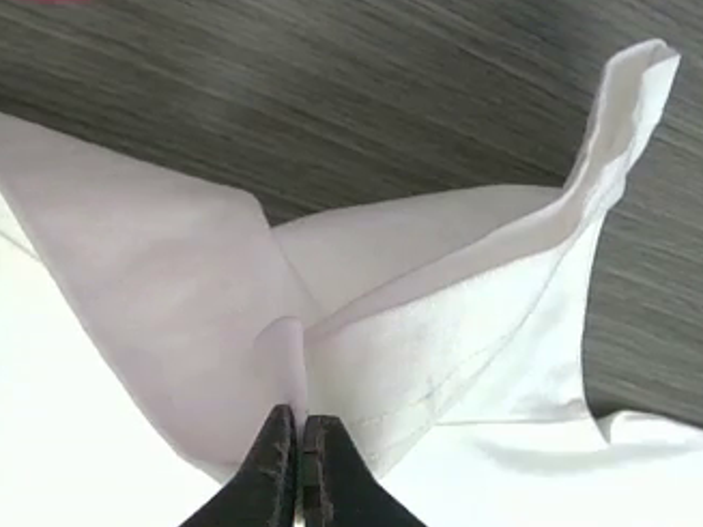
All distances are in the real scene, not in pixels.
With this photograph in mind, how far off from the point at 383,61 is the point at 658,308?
5.54 inches

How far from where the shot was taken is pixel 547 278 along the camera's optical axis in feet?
0.734

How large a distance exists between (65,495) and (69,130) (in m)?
0.115

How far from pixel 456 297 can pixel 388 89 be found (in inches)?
3.27

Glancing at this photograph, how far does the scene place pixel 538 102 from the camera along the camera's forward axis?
0.900 ft

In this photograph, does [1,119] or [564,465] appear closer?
[1,119]

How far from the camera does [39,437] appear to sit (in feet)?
0.834

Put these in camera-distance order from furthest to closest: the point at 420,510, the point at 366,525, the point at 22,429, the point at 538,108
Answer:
the point at 420,510 → the point at 538,108 → the point at 22,429 → the point at 366,525

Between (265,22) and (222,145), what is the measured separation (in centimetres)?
3.6

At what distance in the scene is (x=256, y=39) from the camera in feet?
0.795

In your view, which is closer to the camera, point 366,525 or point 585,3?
point 366,525

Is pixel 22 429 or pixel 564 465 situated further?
pixel 564 465

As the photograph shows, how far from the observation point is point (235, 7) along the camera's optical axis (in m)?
0.238

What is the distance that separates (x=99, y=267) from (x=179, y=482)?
0.277 feet

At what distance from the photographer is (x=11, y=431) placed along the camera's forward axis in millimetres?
251

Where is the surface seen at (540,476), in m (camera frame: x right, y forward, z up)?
(0.072, 0.318, -0.081)

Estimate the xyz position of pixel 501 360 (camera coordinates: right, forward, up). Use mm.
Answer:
(52, 295, -34)

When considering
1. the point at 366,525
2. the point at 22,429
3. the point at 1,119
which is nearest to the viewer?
the point at 366,525

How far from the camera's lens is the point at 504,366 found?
0.297m

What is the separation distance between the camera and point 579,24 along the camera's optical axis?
0.271 meters

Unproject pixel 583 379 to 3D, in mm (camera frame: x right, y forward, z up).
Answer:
(85, 312, -43)

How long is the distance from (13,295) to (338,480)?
0.167 m

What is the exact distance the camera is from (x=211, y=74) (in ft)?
0.791
